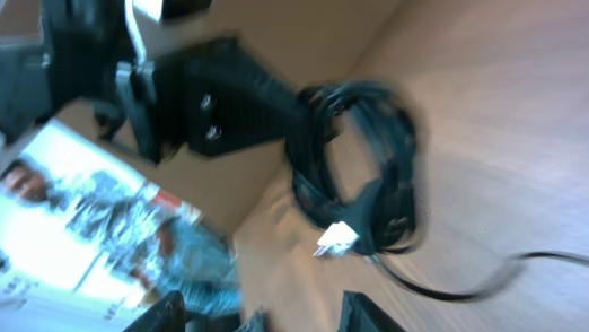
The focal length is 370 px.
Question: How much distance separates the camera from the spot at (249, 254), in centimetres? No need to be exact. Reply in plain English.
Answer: The depth is 79 cm.

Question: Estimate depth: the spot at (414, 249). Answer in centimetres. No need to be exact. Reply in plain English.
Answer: It's roughly 41 cm from the lens.

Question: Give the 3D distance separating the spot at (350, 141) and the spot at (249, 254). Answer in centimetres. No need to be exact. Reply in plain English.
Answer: Approximately 33 cm.

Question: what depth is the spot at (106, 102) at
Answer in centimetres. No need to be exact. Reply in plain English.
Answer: It's 26 cm away.

